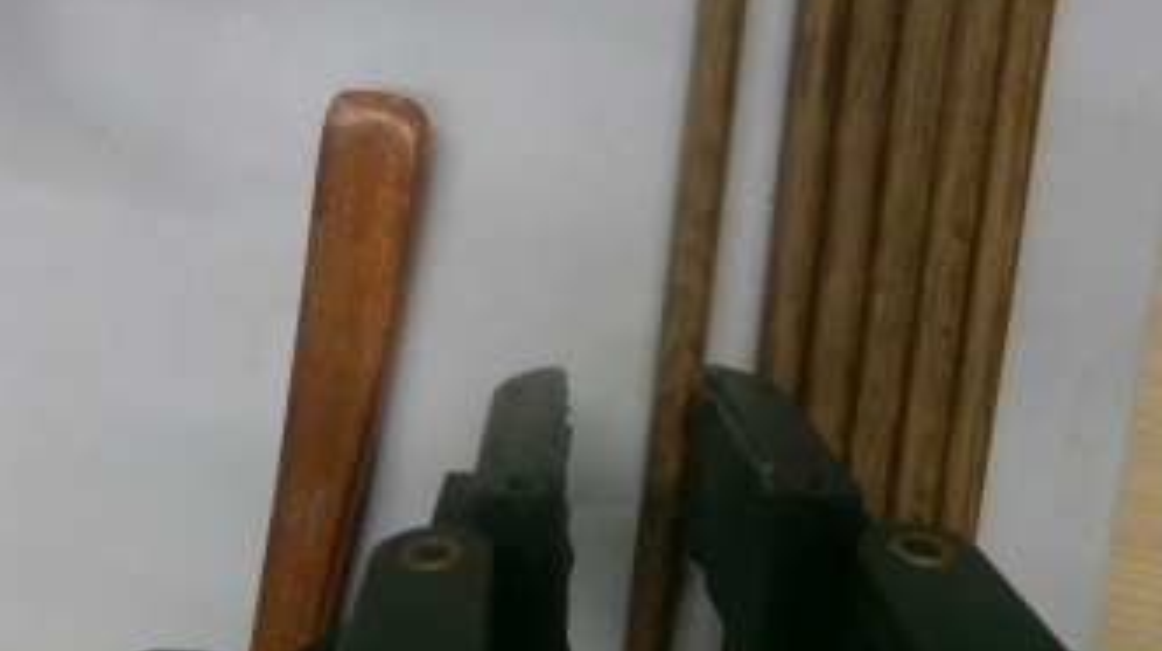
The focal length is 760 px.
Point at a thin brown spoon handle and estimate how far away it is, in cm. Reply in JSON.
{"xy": [376, 127], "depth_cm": 11.3}
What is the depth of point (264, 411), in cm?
11.9
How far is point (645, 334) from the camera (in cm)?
11.6
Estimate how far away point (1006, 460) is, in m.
0.112
